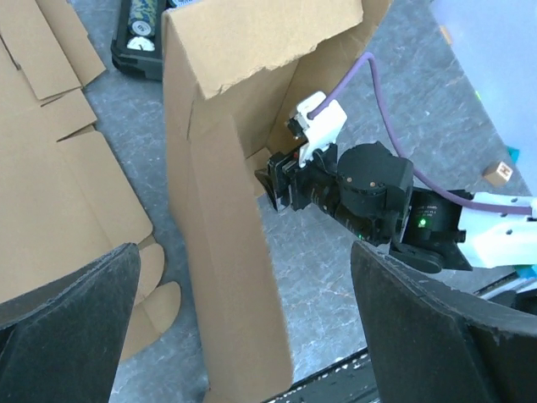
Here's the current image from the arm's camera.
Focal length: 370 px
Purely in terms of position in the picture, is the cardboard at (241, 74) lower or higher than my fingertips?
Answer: higher
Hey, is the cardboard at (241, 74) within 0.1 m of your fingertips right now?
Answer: no
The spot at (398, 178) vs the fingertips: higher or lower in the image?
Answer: higher
